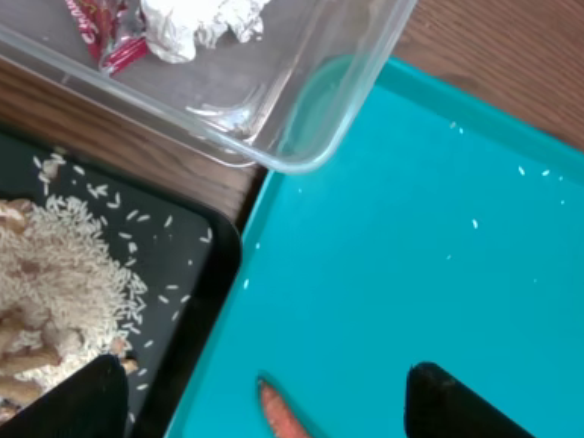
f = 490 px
The teal tray near (510, 267) lies at roughly thirty-five centimetres from the camera.
Relative to the camera, the spot at (332, 408) sits at a depth of thirty-three centimetres.
A string stretched from the spot at (530, 23) to the teal tray near (510, 267) would measure seventeen centimetres.
The 3D distance between the spot at (422, 200) and the spot at (88, 34) comes to twenty-two centimetres.
Seen from the camera, the spot at (537, 290) lies at a depth of thirty-six centimetres.
The distance separating the spot at (332, 408) and the spot at (537, 290) is roughly seventeen centimetres.
The spot at (422, 200) appears at a camera distance of thirty-two centimetres.
The camera is separated from the spot at (530, 23) by thirty-three centimetres.
